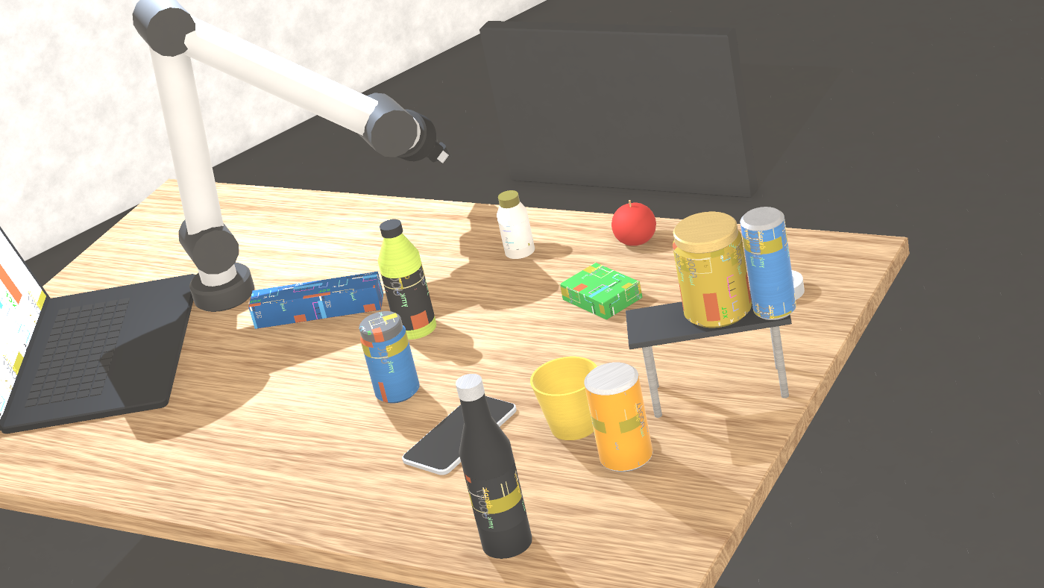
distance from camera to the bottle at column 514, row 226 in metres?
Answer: 2.89 metres
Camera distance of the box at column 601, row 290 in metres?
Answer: 2.74 metres
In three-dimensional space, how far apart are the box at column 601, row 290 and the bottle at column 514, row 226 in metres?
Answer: 0.21 metres
